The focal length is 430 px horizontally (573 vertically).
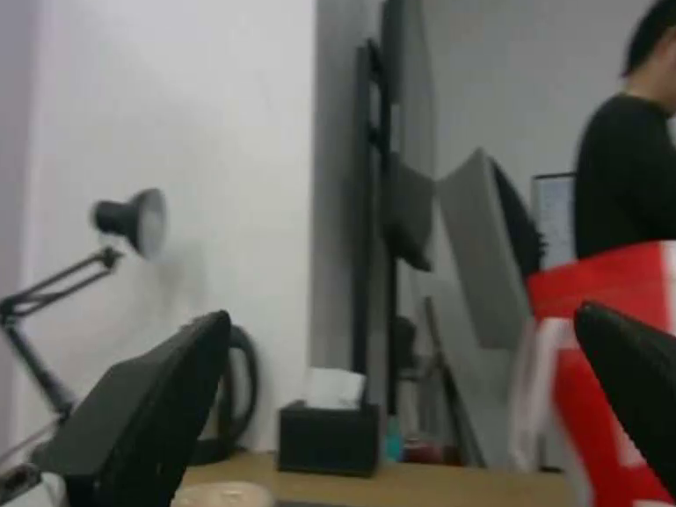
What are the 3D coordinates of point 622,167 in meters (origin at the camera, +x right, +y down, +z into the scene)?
(0.698, -0.159, 1.004)

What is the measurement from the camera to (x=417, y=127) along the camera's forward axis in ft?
3.765

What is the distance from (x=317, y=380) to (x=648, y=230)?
32.69 inches

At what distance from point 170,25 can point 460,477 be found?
106.4cm

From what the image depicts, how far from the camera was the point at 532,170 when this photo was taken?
263.3 centimetres

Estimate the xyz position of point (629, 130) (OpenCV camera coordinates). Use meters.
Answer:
(0.724, -0.230, 1.016)

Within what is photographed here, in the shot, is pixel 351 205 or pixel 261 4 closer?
pixel 261 4

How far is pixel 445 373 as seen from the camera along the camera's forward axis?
2990mm

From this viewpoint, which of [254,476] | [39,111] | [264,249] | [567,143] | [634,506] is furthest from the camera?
[567,143]

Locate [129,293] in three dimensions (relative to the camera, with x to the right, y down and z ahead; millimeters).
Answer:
(-521, 76, 1106)

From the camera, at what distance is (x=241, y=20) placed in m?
1.077

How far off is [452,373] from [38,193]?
8.315ft

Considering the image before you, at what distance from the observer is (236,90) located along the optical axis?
106.3cm

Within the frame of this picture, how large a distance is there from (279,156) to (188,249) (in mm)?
283

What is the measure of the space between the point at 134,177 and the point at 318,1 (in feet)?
1.858

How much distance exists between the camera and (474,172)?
1.672 m

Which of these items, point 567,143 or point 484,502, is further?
point 567,143

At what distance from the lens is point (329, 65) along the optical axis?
43.49 inches

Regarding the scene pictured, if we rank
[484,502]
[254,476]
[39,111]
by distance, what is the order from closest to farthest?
1. [484,502]
2. [254,476]
3. [39,111]

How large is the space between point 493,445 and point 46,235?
2717 mm

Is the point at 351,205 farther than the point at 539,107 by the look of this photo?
No

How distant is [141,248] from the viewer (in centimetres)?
87.4

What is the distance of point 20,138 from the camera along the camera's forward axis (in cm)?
118.6
